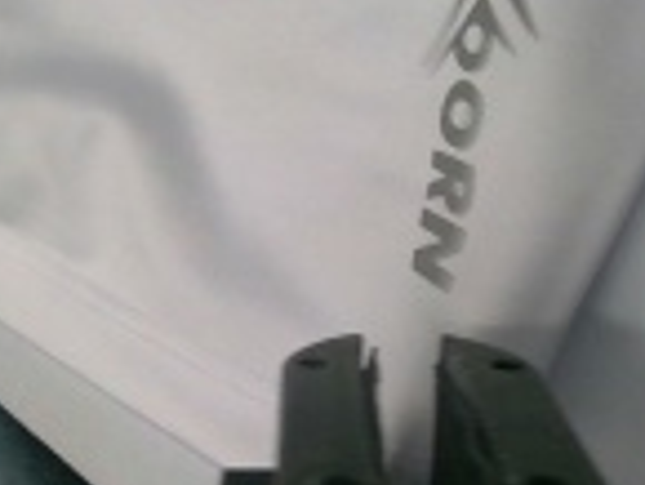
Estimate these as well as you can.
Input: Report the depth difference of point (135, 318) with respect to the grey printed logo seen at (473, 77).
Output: Point (135, 318) sits 28 millimeters further back.
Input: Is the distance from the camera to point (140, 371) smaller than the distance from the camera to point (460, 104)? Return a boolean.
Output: false
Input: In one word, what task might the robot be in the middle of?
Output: Grasping
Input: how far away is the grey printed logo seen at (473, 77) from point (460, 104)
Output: Best guess: 5 millimeters.
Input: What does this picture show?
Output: It shows a blurry close-up of pale, fabric-like material with grey printed lettering, with two dark gripper fingers at the bottom edge.
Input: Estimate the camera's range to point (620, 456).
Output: Depth: 111 millimeters.
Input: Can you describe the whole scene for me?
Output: A pale, softly creased material fills most of the view, with a column of grey letters and part of a logo printed on it. Two dark gripper fingers reach in from the bottom, and there is a dark patch in the lower left corner. The image is quite blurry.
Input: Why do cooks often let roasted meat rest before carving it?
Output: Resting helps the meat hold on to more of its juices when it is cut.
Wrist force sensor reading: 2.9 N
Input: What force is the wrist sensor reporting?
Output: 2.9 N
